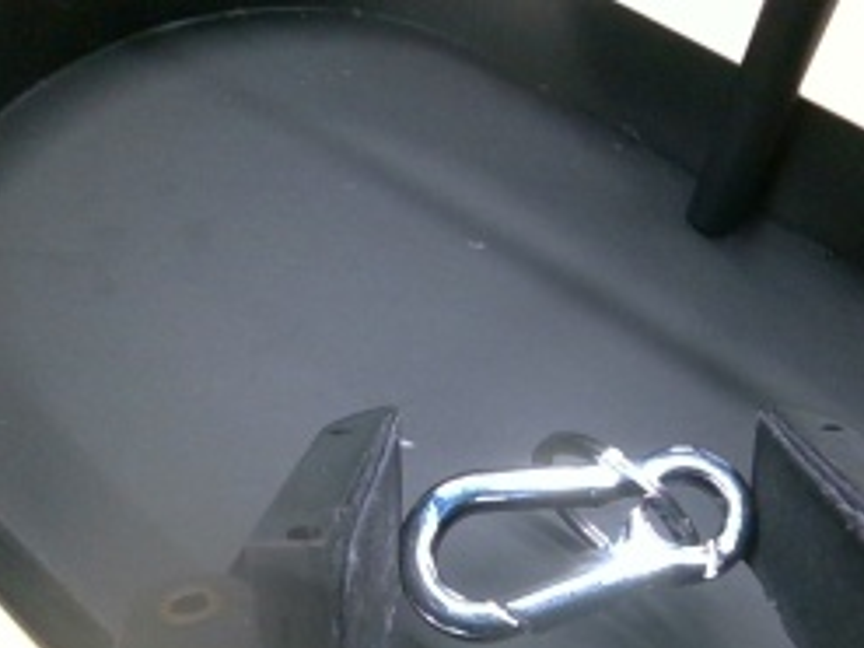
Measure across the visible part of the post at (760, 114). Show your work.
True span ≈ 1.2 cm
Endpoints: (733, 105), (789, 125)
Apparent span = √((789 - 733)² + (125 - 105)²) = 59 px
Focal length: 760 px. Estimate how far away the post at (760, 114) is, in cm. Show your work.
Distance = focal length × true span / apparent span = 760 × 1.2 / 59 = 15.5 cm
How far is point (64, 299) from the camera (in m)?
0.154
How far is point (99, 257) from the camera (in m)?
0.159
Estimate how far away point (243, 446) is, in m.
0.140
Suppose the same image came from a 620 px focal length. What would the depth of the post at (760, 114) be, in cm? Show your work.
Distance = focal length × true span / apparent span = 620 × 1.2 / 59 = 12.6 cm
